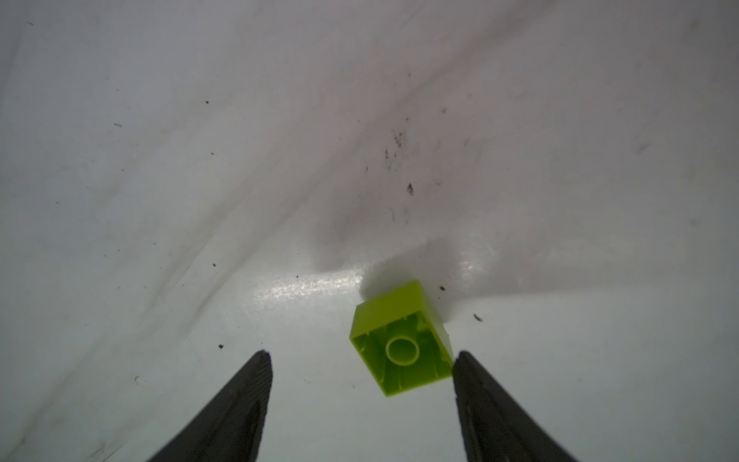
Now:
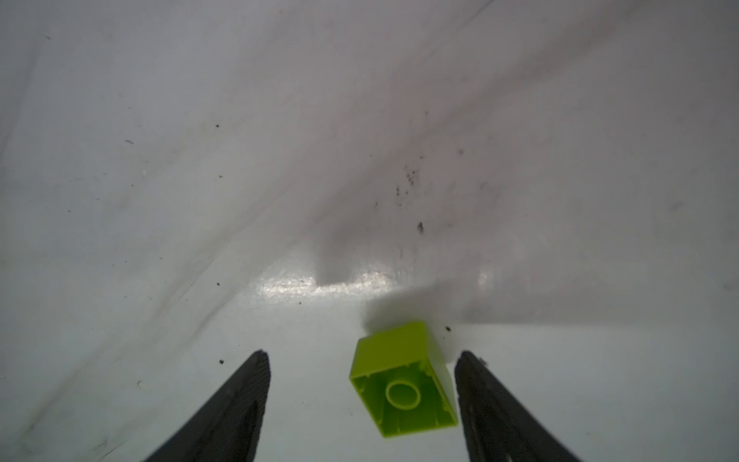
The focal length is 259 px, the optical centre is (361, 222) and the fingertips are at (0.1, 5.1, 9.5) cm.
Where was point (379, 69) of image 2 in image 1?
[362, 36]
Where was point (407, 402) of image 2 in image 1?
[407, 358]
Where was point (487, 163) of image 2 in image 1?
[469, 120]
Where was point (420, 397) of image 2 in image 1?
[419, 351]
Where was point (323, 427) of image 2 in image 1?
[327, 402]
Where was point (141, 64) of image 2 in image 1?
[127, 45]
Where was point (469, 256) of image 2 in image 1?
[459, 213]
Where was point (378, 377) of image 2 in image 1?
[377, 336]
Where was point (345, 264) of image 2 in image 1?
[339, 233]
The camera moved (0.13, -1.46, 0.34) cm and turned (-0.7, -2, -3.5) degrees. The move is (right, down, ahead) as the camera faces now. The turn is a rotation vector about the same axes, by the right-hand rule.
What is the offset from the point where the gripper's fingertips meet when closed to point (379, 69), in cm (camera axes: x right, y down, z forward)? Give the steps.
Match in image 1: (362, 36)
Lens distortion: small
Without the rotation = (362, 36) rotated by (0.7, 2, 3.5) degrees = (383, 32)
Shift in y = 32 − 69 = -37 px
Pixels from centre = 32 − 222 = -190 px
Depth = (focal length × move down − pixels from centre × move ahead) ÷ shift = (259 × (-1.46) − (-190) × 0.34) ÷ (-37) = (-378.14 − (-64.6)) ÷ (-37) = -313.54 ÷ (-37) = 8.5 cm
Right of the camera ≈ 0.6 cm
Down from the camera ≈ -4.6 cm
Offset = (right, down, depth) − fingertips = (0.6, -4.6, 8.5) − (0.1, 5.1, 9.5) = (0.5, -9.7, -1.0) cm
Between the fingers? no
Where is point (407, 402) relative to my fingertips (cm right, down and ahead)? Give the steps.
Match in image 1: (407, 358)
Lens distortion: small
Without the rotation = (407, 358) rotated by (0.7, 2, 3.5) degrees = (408, 358)
Shift in y = 358 − 402 = -44 px
Pixels from centre = 358 − 222 = 136 px
Depth = (focal length × move down − pixels from centre × move ahead) ÷ shift = (259 × (-1.46) − 136 × 0.34) ÷ (-44) = (-378.14 − 46.24) ÷ (-44) = -424.38 ÷ (-44) = 9.6 cm
Right of the camera ≈ 1.7 cm
Down from the camera ≈ 6.3 cm
Offset = (right, down, depth) − fingertips = (1.7, 6.3, 9.6) − (0.1, 5.1, 9.5) = (1.6, 1.2, 0.1) cm
Between the fingers? maybe
